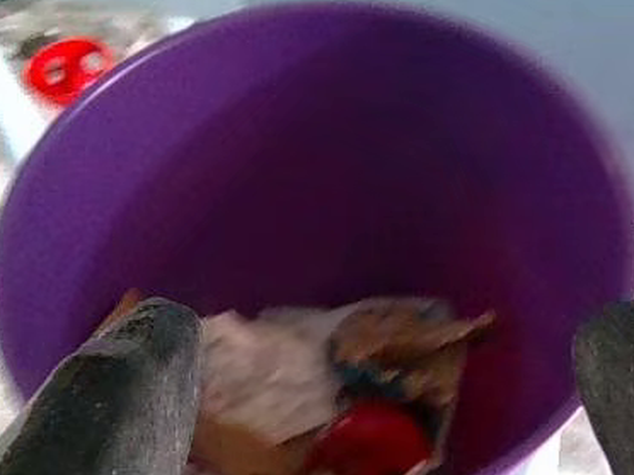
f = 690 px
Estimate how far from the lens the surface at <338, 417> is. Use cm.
About 45.4 cm.

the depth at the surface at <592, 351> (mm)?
About 96 mm.

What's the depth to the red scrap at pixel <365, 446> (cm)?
About 43.2 cm.

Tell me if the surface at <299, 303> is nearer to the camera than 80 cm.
Yes.

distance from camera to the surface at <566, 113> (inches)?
About 13.7 in.

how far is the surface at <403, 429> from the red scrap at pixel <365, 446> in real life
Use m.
About 0.026 m.

